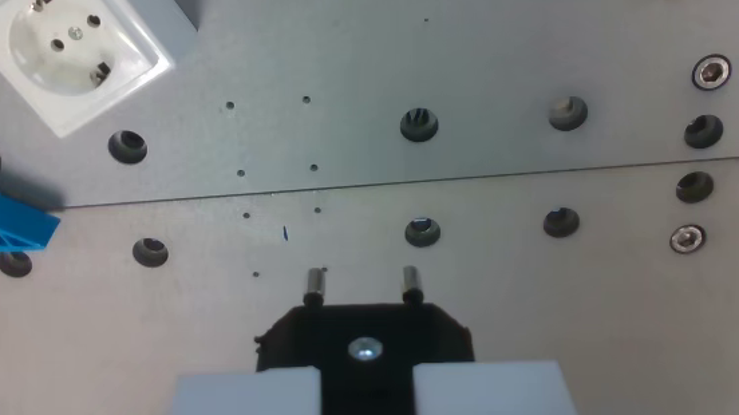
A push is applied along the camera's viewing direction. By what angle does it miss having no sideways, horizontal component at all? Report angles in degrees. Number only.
31
